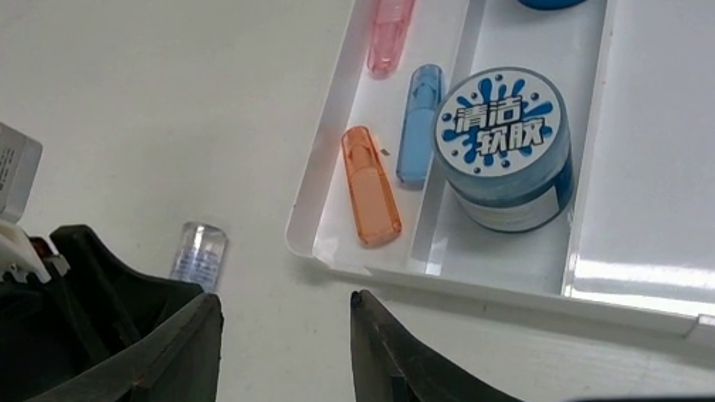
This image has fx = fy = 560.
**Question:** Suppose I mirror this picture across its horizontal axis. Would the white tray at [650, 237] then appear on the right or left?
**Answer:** right

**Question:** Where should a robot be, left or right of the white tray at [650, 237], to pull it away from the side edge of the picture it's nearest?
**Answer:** left

